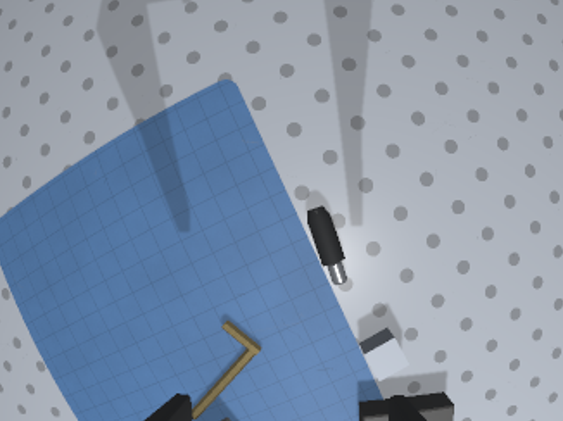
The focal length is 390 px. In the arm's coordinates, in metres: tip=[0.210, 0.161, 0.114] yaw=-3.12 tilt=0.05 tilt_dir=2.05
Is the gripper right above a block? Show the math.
Block: pixel (384, 354)
Where the gripper would land: (292, 342)
Gap right in the image ≈ 0.056 m
Gap up in the image ≈ -0.002 m
Image right, in the arm's axes = (cos(yaw), sin(yaw)) = (cos(-3.12), sin(-3.12)) = (-1.000, -0.022)
Image up, in the arm's axes = (-sin(yaw), cos(yaw)) = (0.022, -1.000)
Move = gap right * image right + gap up * image up = 0.056 * (-1.000, -0.022) + (-0.002) * (0.022, -1.000) = (-0.056, 0.001) m
Goal = tip + move = (0.210, 0.161) + (-0.056, 0.001) = (0.154, 0.162) m
Length of the move = sqrt((-0.056)^2 + 0.001^2) = 0.056 m
Lined up (within 0.02 m)? 0.056 >= 0.02, so no
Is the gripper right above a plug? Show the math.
Plug: pixel (327, 244)
Where the gripper would land: (292, 342)
Gap right in the image ≈ 0.022 m
Gap up in the image ≈ 0.066 m
Image right, in the arm's axes = (cos(yaw), sin(yaw)) = (cos(-3.12), sin(-3.12)) = (-1.000, -0.022)
Image up, in the arm's axes = (-sin(yaw), cos(yaw)) = (0.022, -1.000)
Move = gap right * image right + gap up * image up = 0.022 * (-1.000, -0.022) + 0.066 * (0.022, -1.000) = (-0.021, -0.066) m
Goal = tip + move = (0.210, 0.161) + (-0.021, -0.066) = (0.189, 0.095) m
Length of the move = sqrt((-0.021)^2 + (-0.066)^2) = 0.069 m
Lined up (within 0.02 m)? 0.069 >= 0.02, so no
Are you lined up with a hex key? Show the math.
Hex key: pixel (234, 368)
Where the gripper would land: (292, 342)
Gap right in the image ≈ -0.038 m
Gap up in the image ≈ -0.016 m
Image right, in the arm's axes = (cos(yaw), sin(yaw)) = (cos(-3.12), sin(-3.12)) = (-1.000, -0.022)
Image up, in the arm's axes = (-sin(yaw), cos(yaw)) = (0.022, -1.000)
Move = gap right * image right + gap up * image up = -0.038 * (-1.000, -0.022) + (-0.016) * (0.022, -1.000) = (0.038, 0.017) m
Goal = tip + move = (0.210, 0.161) + (0.038, 0.017) = (0.248, 0.178) m
Length of the move = sqrt(0.038^2 + 0.017^2) = 0.042 m
Lined up (within 0.02 m)? 0.042 >= 0.02, so no
